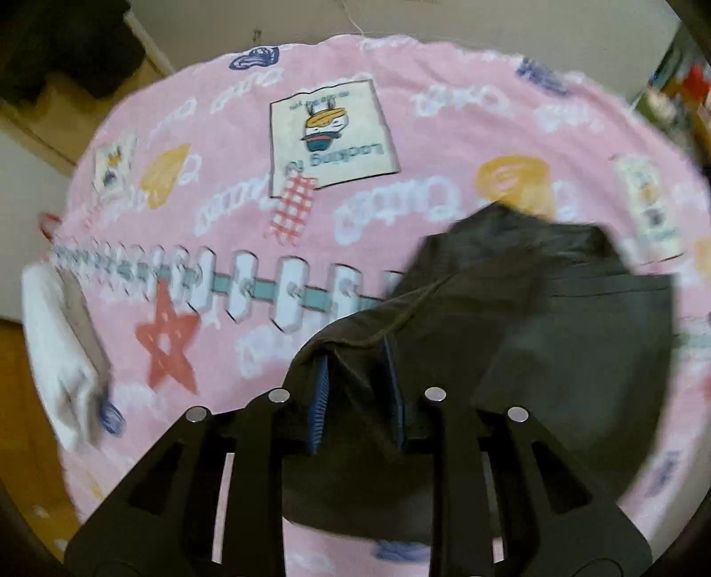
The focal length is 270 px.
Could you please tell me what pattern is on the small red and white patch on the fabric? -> A checked (gingham) pattern
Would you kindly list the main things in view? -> Printed pink fabric, dark folded cloth or garment, white cloth, black gripper
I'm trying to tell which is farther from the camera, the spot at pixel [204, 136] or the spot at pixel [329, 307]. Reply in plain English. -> That would be the spot at pixel [204, 136].
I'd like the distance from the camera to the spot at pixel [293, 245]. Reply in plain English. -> About 33.0 centimeters from the camera.
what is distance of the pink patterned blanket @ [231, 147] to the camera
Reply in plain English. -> Around 38.2 centimeters.
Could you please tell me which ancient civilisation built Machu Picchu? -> The Inca
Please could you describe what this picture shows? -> A black two-fingered gripper is at a dark piece of fabric or clothing lying on a pink cloth printed with cartoon designs, with a white cloth at the left edge.
